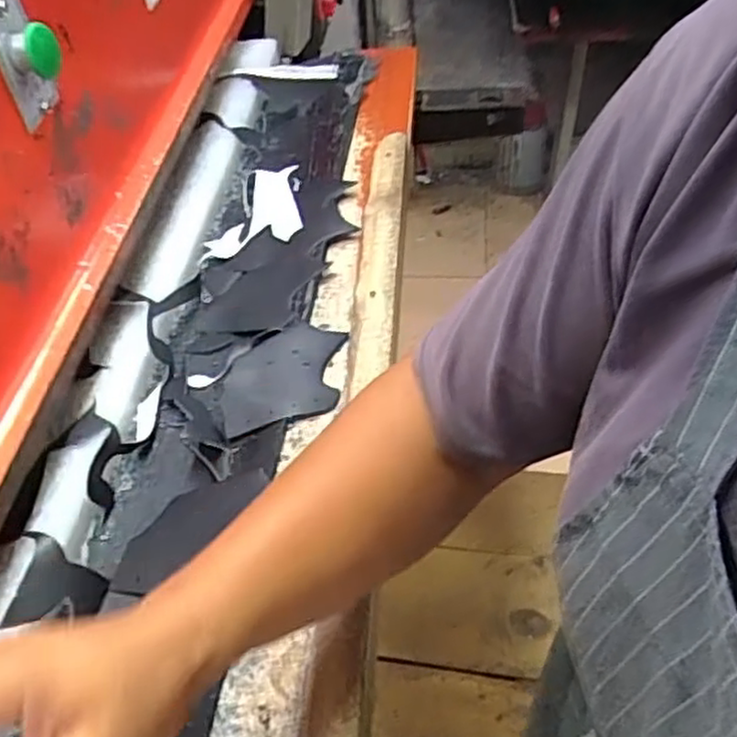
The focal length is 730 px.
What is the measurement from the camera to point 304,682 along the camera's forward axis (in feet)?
1.52

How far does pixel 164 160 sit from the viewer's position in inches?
30.11

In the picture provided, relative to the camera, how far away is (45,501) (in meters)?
0.56

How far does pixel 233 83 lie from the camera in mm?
973

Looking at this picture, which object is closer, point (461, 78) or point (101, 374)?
point (101, 374)

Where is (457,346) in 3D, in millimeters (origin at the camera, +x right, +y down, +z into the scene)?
(45, -11, 367)

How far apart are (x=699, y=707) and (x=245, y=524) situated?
219 millimetres

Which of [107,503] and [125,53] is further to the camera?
[125,53]

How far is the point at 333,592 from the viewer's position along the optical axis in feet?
1.19

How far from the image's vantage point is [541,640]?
4.348ft

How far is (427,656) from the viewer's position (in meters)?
1.33

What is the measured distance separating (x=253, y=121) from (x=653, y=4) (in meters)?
1.21

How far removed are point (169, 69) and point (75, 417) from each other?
668 mm

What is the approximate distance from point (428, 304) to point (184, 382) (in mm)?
1556

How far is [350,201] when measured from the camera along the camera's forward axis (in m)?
0.81

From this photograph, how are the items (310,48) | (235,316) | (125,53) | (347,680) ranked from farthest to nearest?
(310,48), (125,53), (235,316), (347,680)

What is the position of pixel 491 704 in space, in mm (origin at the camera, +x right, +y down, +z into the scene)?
(217, 592, 1281)

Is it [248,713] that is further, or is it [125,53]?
[125,53]

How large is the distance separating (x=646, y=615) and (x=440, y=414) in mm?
153

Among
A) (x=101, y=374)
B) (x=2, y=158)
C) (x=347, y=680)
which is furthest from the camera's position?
(x=101, y=374)

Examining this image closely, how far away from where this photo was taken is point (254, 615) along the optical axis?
335mm

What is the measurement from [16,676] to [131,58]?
0.90 metres

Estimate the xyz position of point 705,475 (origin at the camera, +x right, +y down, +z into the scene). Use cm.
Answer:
(10.9, 3.5, 23.4)
